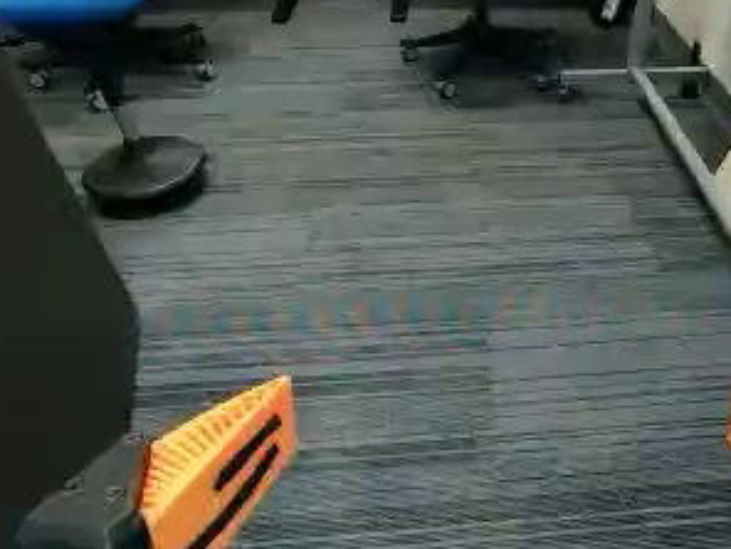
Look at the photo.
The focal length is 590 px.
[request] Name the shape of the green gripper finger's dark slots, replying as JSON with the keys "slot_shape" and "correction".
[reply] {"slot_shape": "long and narrow", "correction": "The gripper finger is orange, not green."}
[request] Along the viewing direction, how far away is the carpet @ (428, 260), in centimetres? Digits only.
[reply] 148
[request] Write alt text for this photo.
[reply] A gripper's view of an office floor, with the bases of some seats in the background.
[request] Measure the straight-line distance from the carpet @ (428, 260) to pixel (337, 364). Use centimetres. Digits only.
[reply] 37
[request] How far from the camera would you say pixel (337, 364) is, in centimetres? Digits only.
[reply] 128
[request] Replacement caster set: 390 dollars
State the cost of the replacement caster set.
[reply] 390 dollars
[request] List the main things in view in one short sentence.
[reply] In view are an orange gripper finger, a dark panel, striped carpet, chair bases with casters, a round black base, part of something blue and a pale metal frame.
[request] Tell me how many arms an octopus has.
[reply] An octopus has eight arms.
